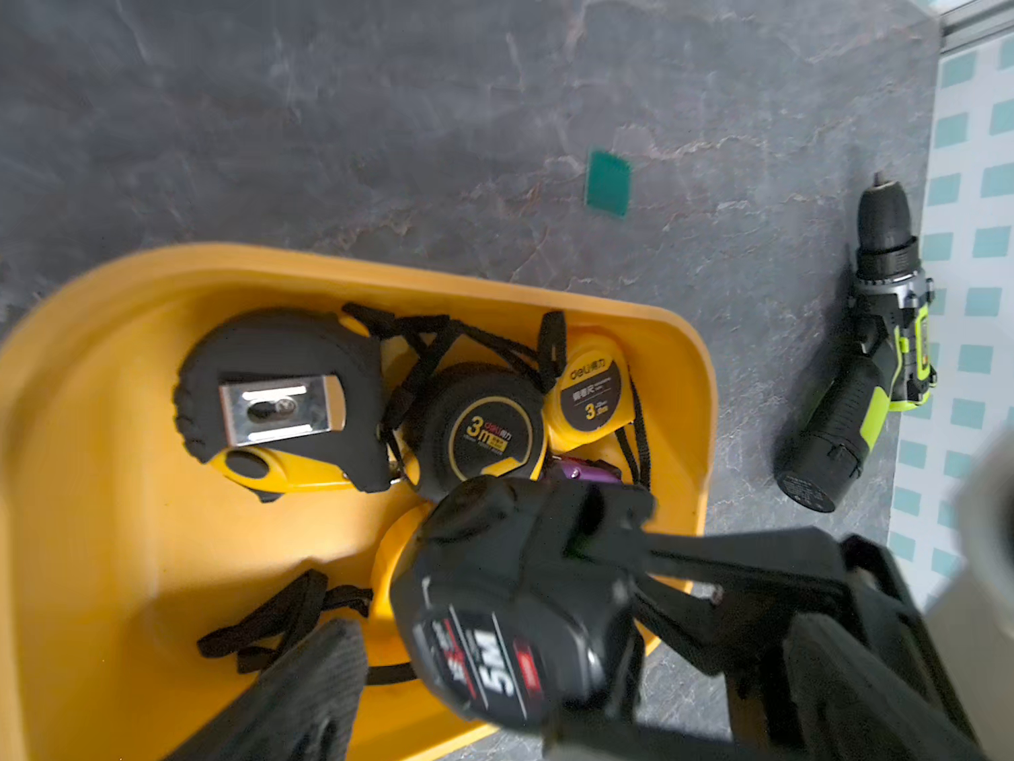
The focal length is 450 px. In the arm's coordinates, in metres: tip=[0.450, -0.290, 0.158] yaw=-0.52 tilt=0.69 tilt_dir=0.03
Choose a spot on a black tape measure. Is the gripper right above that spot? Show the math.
Black tape measure: at (497, 615)
Going straight down, the gripper lands at: (525, 608)
Error right in the image: about -0.004 m
Error up in the image: about -0.003 m
Image right, in the arm's axes = (cos(yaw), sin(yaw)) = (cos(-0.52), sin(-0.52)) = (0.868, -0.497)
Image up, in the arm's axes = (-sin(yaw), cos(yaw)) = (0.497, 0.868)
Move = error right * image right + error up * image up = -0.004 * (0.868, -0.497) + (-0.003) * (0.497, 0.868) = (-0.005, -0.001) m
New position = tip + move = (0.450, -0.290) + (-0.005, -0.001) = (0.445, -0.291) m
Length of the move = sqrt((-0.005)^2 + (-0.001)^2) = 0.005 m
Lined up (within 0.02 m)? 0.005 < 0.02, so yes
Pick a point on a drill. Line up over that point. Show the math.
Drill: at (874, 364)
Going straight down, the gripper lands at: (525, 608)
Error right in the image: about 0.374 m
Error up in the image: about 0.035 m
Image right, in the arm's axes = (cos(yaw), sin(yaw)) = (cos(-0.52), sin(-0.52)) = (0.868, -0.497)
Image up, in the arm's axes = (-sin(yaw), cos(yaw)) = (0.497, 0.868)
Move = error right * image right + error up * image up = 0.374 * (0.868, -0.497) + 0.035 * (0.497, 0.868) = (0.342, -0.155) m
New position = tip + move = (0.450, -0.290) + (0.342, -0.155) = (0.792, -0.445) m
Length of the move = sqrt(0.342^2 + (-0.155)^2) = 0.375 m
Already lined up (within 0.02 m)? 0.375 >= 0.02, so no
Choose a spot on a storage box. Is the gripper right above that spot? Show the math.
Storage box: at (56, 531)
Going straight down, the gripper lands at: (525, 608)
Error right in the image: about -0.096 m
Error up in the image: about 0.014 m
Image right, in the arm's axes = (cos(yaw), sin(yaw)) = (cos(-0.52), sin(-0.52)) = (0.868, -0.497)
Image up, in the arm's axes = (-sin(yaw), cos(yaw)) = (0.497, 0.868)
Move = error right * image right + error up * image up = -0.096 * (0.868, -0.497) + 0.014 * (0.497, 0.868) = (-0.076, 0.060) m
New position = tip + move = (0.450, -0.290) + (-0.076, 0.060) = (0.374, -0.230) m
Length of the move = sqrt((-0.076)^2 + 0.060^2) = 0.097 m
Lined up (within 0.02 m)? 0.097 >= 0.02, so no
